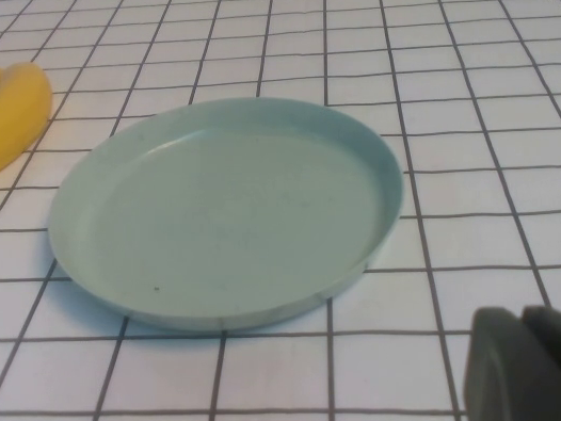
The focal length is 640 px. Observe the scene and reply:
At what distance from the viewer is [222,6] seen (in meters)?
0.59

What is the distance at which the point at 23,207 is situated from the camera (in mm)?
387

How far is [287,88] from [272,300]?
0.21 metres

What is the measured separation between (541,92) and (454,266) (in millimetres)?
184

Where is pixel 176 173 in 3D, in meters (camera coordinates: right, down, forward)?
(-0.063, -0.023, 0.393)

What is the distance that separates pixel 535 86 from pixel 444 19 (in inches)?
4.76

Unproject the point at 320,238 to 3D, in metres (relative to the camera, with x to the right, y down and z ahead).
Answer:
(0.021, 0.015, 0.339)

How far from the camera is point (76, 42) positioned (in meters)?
0.56

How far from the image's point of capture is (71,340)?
0.996ft

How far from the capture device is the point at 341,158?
389 mm

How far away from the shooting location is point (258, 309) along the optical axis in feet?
0.93

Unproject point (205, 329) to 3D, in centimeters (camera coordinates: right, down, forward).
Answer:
(-3.4, 5.4, 28.9)

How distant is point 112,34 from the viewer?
567 millimetres

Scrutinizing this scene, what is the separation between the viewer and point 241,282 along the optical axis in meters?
0.32

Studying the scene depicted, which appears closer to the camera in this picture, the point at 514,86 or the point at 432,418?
the point at 432,418

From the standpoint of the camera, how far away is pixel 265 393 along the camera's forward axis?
273 mm

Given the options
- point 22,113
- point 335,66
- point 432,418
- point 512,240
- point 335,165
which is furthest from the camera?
point 335,66

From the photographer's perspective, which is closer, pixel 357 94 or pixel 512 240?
pixel 512 240

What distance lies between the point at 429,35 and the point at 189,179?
246mm

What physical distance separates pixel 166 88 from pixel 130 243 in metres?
0.17

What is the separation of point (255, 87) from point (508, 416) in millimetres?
414

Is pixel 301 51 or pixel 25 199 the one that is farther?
pixel 301 51

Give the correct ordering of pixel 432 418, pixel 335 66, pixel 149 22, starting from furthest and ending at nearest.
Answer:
pixel 149 22
pixel 335 66
pixel 432 418
